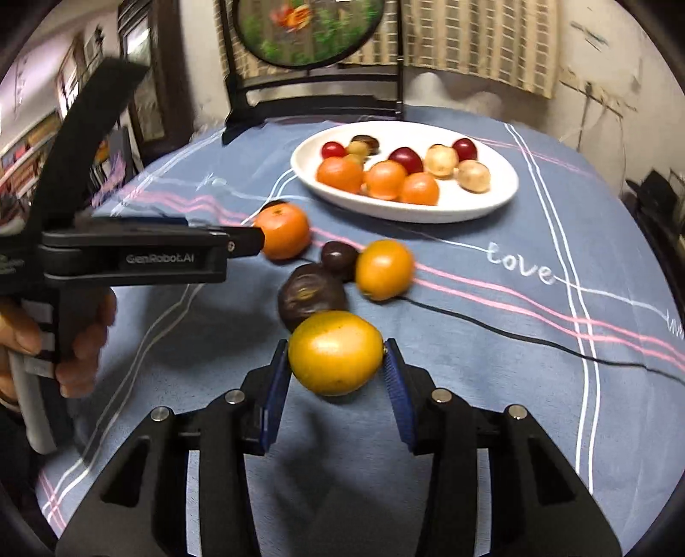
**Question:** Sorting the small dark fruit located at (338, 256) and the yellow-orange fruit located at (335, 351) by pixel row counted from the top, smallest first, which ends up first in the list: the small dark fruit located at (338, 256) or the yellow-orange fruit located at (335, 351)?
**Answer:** the small dark fruit

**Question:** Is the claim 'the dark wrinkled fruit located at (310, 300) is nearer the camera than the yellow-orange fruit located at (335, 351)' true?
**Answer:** no

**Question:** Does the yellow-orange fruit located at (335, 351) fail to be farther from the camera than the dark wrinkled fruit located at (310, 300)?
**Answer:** yes

